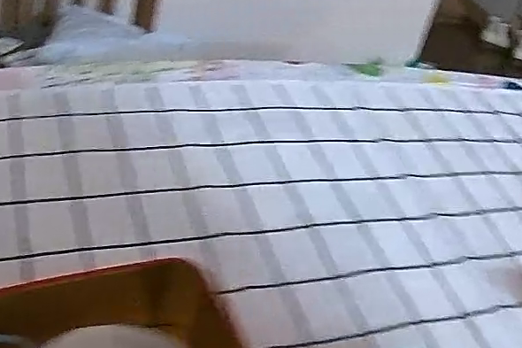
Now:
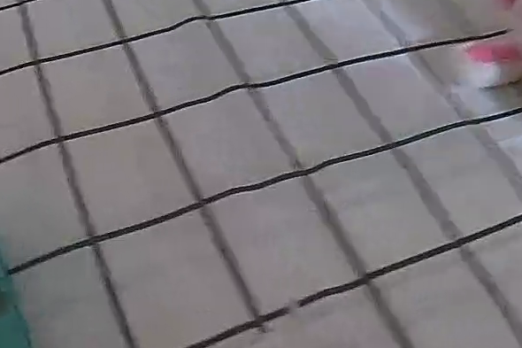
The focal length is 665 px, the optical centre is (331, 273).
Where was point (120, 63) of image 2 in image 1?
[435, 280]
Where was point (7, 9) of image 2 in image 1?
[350, 223]
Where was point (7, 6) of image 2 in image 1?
[348, 221]
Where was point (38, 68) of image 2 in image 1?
[386, 272]
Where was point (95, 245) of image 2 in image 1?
out of view
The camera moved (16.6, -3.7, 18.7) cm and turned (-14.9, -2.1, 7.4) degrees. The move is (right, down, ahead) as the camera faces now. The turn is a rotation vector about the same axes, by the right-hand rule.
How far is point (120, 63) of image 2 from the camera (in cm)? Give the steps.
In image 1: (435, 280)
Lens distortion: too large to triangulate
Depth ≈ 25.1 cm
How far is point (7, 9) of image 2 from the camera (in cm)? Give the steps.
In image 1: (350, 223)
Lens distortion: too large to triangulate
Depth ≈ 26.0 cm
